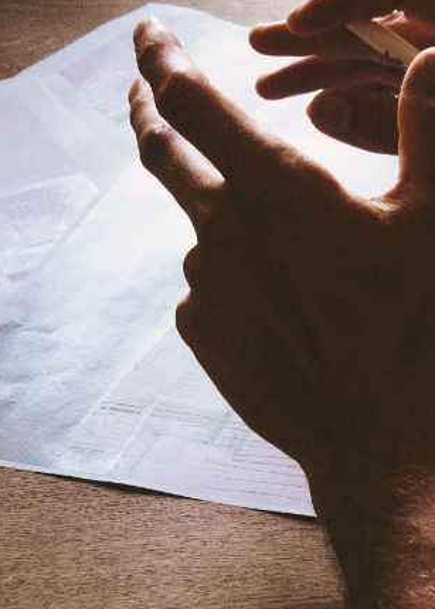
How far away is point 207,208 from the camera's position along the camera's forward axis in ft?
2.02

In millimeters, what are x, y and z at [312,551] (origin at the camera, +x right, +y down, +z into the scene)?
(41, 108, 575)

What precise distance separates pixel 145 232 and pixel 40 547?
0.25 meters

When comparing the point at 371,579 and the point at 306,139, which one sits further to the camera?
the point at 306,139

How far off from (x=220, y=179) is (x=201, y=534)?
17 centimetres

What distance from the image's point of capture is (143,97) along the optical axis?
0.71m

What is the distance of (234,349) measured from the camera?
600 millimetres

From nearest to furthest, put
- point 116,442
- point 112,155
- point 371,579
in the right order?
point 371,579 → point 116,442 → point 112,155

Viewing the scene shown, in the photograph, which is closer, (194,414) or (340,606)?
(340,606)

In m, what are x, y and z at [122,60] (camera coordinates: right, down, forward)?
(-0.07, -0.18, 0.94)

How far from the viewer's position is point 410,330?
0.59m

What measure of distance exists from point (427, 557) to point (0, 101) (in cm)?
50

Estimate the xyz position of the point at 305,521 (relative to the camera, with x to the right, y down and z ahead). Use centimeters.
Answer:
(4, 10, 59)

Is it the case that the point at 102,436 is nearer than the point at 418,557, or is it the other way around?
the point at 418,557

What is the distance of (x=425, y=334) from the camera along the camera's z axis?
587 millimetres

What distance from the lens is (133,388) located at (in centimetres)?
66

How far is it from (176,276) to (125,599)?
234 mm

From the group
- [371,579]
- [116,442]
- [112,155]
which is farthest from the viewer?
[112,155]

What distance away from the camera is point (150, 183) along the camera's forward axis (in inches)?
32.3

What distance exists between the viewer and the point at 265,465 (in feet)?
2.03

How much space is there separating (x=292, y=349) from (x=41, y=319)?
0.57 ft

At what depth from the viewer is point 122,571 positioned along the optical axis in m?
0.56

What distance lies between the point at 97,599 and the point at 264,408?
114mm
